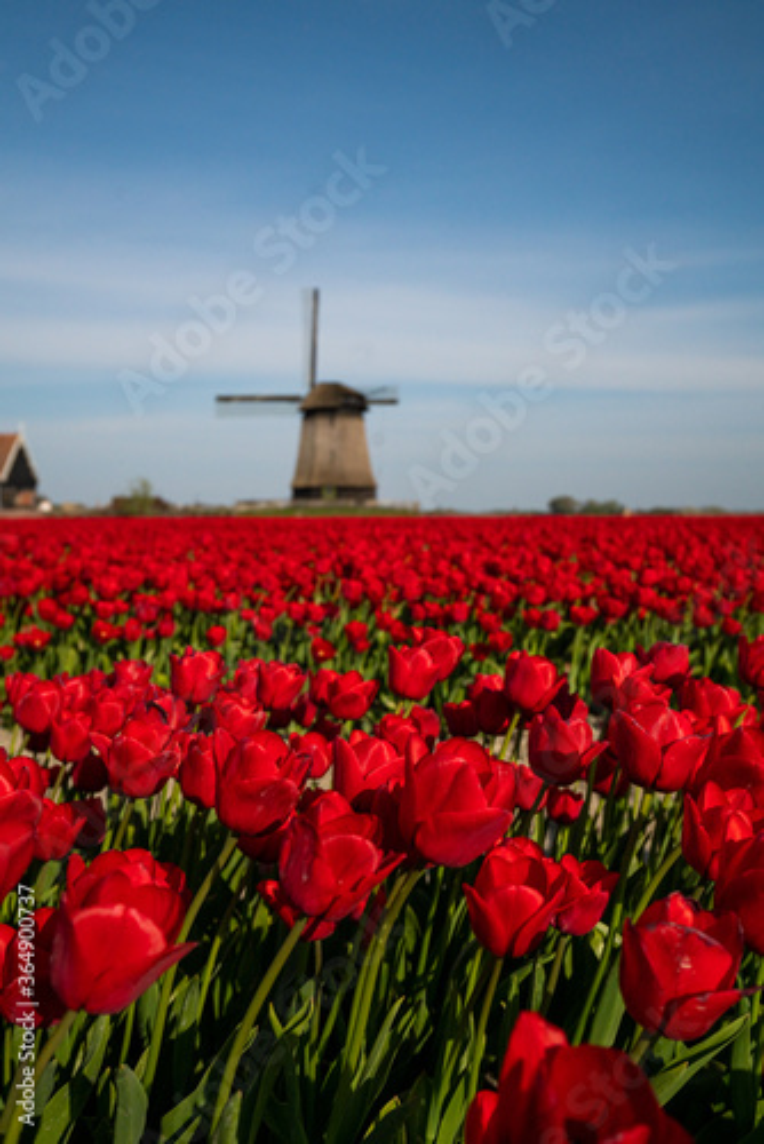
estimated depth of the spot at pixel (259,792)	25 inches
estimated depth of the red tulip flower @ (115,930)	20 inches
the spot at pixel (502,785) observed depth	25 inches
direct distance the red tulip flower @ (115,930)–the spot at pixel (438,817)	6 inches
point-to-point distance the spot at pixel (259,792)–the spot at pixel (502,785)	5 inches
